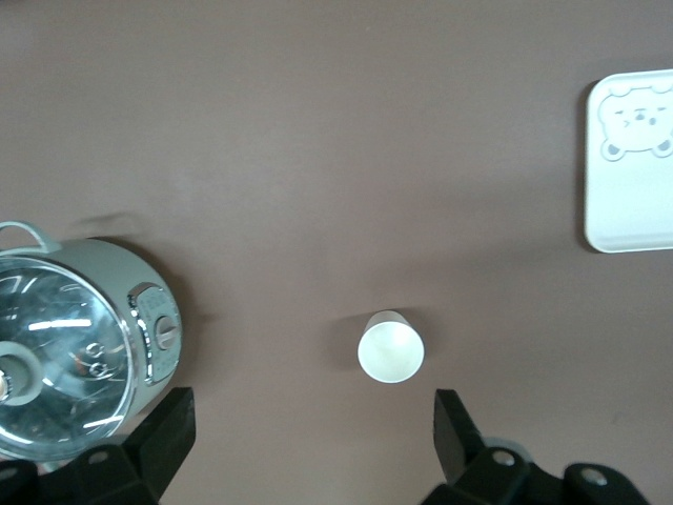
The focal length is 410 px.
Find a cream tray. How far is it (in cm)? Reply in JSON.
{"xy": [632, 158], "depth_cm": 51.3}
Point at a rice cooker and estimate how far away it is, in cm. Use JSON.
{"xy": [74, 347], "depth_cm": 49.6}
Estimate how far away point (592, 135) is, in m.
0.511
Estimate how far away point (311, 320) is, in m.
0.566
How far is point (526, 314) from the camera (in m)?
0.553
